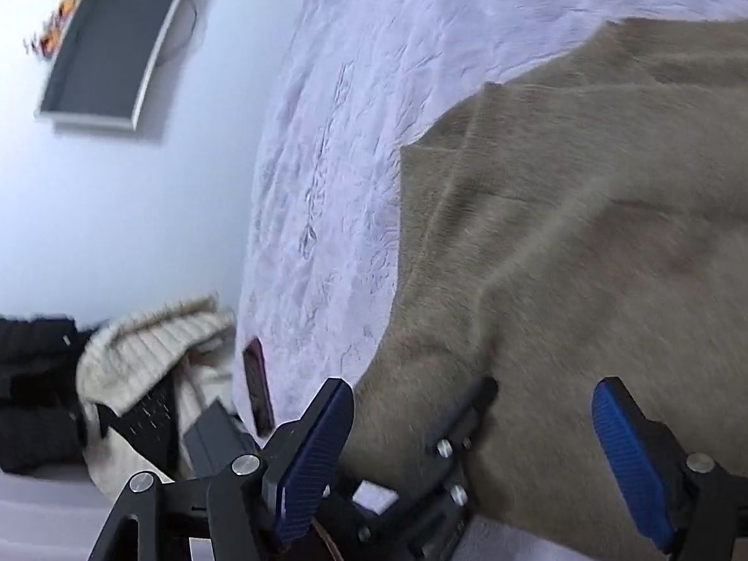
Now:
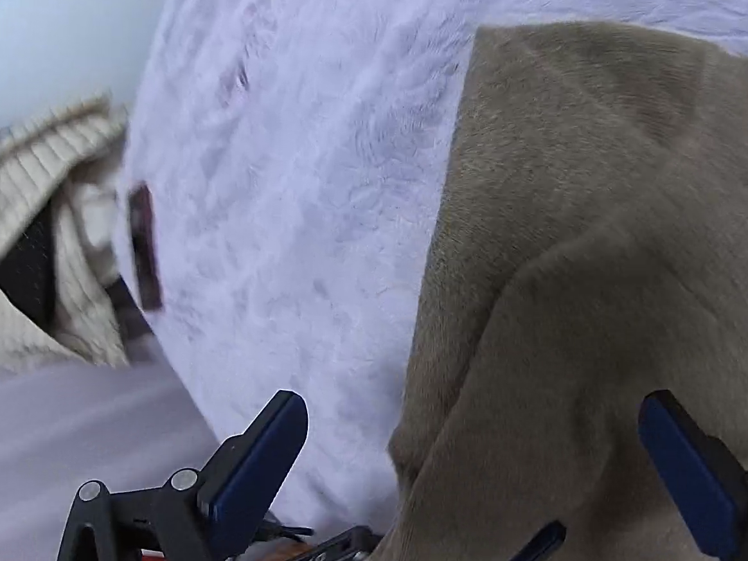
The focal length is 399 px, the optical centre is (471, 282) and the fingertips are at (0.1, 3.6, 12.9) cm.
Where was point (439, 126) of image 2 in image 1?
[400, 203]
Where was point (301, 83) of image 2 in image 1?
[342, 220]
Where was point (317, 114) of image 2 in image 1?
[352, 231]
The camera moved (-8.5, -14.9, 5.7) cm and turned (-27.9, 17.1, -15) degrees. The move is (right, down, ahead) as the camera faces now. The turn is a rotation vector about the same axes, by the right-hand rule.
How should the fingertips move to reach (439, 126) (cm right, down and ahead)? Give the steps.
Match in image 1: (400, 203)
Lens distortion: small
With the camera's turn undone = (400, 203) rotated by (27.9, -17.1, 15) degrees = (289, -114)
Parallax in y = -114 − 126 = -240 px
Pixels from centre = -114 − 282 = -396 px
Depth = (focal length × move down − pixels from centre × move ahead) / parallax = (399 × (-14.9) − (-396) × 5.7) / (-240) = (-5945.1 − (-2257.2)) / (-240) = -3687.9 / (-240) = 15.4 cm
Right of the camera ≈ -1.3 cm
Down from the camera ≈ -6.4 cm
Offset = (right, down, depth) − fingertips = (-1.3, -6.4, 15.4) − (0.1, 3.6, 12.9) = (-1.4, -10.0, 2.5) cm
Would closing now pinch that exact spot? no
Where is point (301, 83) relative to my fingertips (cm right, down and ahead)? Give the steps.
Match in image 1: (342, 220)
Lens distortion: too large to triangulate
Depth by eye ≈ 19.1 cm
Right of the camera ≈ -9.7 cm
Down from the camera ≈ -11.3 cm
Offset = (right, down, depth) − fingertips = (-9.7, -11.3, 19.1) − (0.1, 3.6, 12.9) = (-9.8, -14.9, 6.2) cm
Would closing now pinch that exact spot? no
